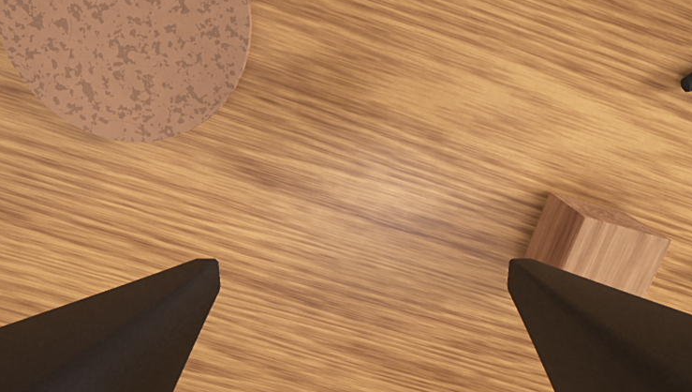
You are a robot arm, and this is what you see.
1. Please compute the straight-line distance between point 602,186 and the coaster at 126,50. (in cm)
18.3 cm
2. dist point 476,47 to point 30,129? (in cm)
16.7 cm
3. Estimate the distance from the camera to the cube at 597,244. (in cm)
16.9 cm
4. Which has the larger distance to the camera, point 304,340 or the coaster at 126,50?
point 304,340
5. Length of the straight line joining the cube at 597,244 and point 304,340? (in cm)
12.2 cm
6. What depth would a depth sensor at the camera report for point 602,186? (in cm)
19.6 cm
